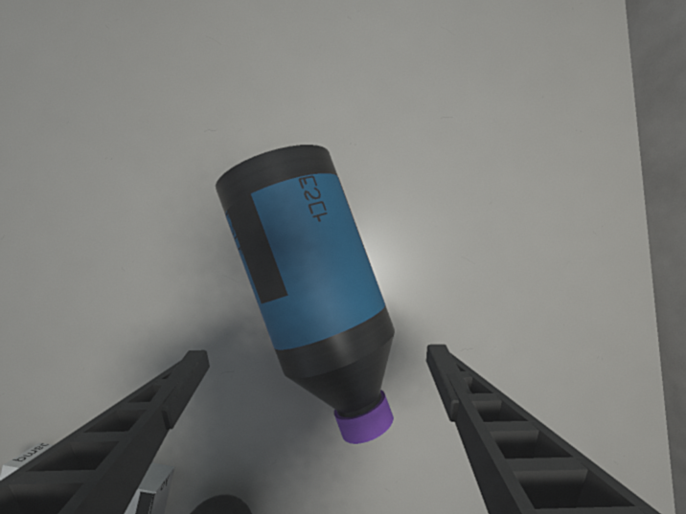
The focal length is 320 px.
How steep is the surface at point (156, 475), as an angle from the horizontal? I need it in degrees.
90 deg
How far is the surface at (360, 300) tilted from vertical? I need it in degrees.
54 deg
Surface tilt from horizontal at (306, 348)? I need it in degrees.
23 deg
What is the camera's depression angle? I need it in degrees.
87 deg
